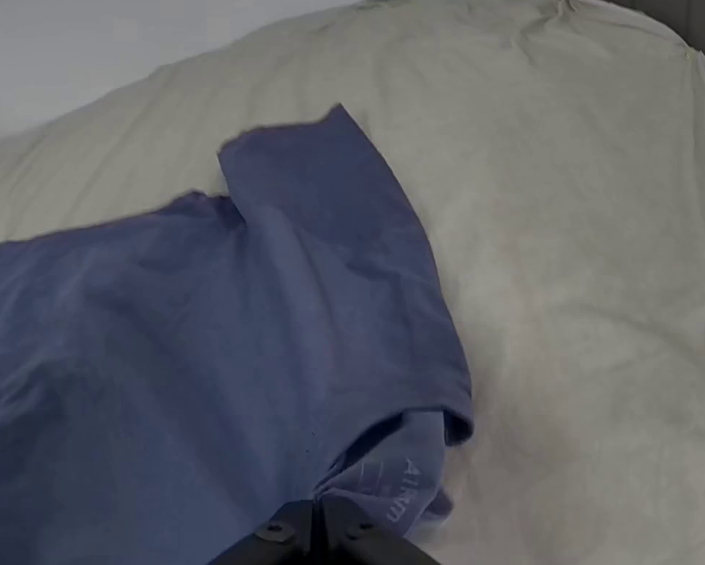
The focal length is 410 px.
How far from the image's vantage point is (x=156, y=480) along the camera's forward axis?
0.21m

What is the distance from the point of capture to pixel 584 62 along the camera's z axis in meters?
0.46

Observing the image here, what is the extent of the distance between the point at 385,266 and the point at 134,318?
188 mm

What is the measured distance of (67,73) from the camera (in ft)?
2.96

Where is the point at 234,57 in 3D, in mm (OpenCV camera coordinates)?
(-227, -457, 739)

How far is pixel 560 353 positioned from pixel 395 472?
5.08 inches

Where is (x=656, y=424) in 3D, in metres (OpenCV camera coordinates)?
(0.171, 0.073, 0.182)

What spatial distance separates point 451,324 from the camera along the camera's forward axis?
0.23 m

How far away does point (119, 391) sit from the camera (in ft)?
0.80

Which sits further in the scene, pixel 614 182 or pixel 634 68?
pixel 634 68

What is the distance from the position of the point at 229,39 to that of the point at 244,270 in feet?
3.05

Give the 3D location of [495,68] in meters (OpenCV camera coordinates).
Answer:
(0.185, -0.276, 0.472)

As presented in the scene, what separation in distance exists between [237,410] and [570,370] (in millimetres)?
196

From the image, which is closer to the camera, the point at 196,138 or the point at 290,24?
the point at 196,138

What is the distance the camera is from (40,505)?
0.20 meters

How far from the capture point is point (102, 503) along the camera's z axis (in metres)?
0.20

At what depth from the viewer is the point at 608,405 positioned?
196 millimetres

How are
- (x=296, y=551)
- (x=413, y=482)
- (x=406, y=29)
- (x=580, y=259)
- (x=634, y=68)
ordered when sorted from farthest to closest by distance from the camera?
(x=406, y=29) → (x=634, y=68) → (x=580, y=259) → (x=413, y=482) → (x=296, y=551)

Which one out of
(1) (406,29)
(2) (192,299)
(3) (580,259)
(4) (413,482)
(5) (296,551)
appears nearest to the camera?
(5) (296,551)

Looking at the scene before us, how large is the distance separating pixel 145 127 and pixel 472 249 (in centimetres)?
54.3

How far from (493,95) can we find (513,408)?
14.13 inches

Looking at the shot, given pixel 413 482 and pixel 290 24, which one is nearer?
pixel 413 482

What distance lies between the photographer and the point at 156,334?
270mm
